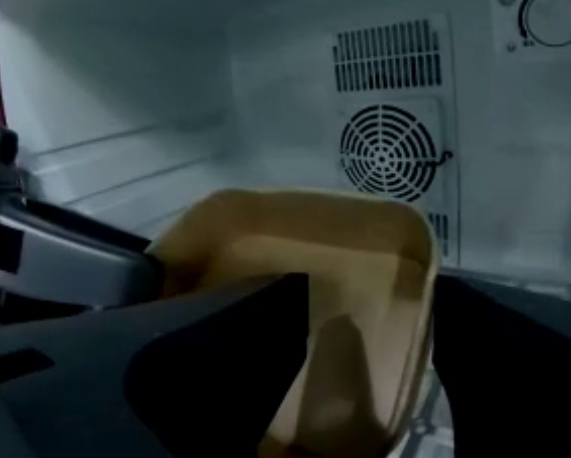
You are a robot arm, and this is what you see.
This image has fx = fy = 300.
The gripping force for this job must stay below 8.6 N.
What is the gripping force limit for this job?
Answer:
The gripping force limit is 8.6 N.
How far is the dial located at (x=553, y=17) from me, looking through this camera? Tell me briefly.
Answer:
Its depth is about 0.101 m.
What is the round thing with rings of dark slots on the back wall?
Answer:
It is a round vent grille, like a fan cover.
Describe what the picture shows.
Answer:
A yellowish tray or container is seen near dark gripper fingers inside a pale, fridge-like compartment with vents on its back wall.
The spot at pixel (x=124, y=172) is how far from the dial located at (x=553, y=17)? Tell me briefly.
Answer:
Around 0.332 m, point to point.
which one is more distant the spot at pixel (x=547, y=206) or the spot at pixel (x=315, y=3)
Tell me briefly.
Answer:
The spot at pixel (x=315, y=3) is farther.
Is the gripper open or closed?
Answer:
It looks open.
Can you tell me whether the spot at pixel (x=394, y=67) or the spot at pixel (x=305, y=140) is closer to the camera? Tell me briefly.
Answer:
The spot at pixel (x=394, y=67) is closest.
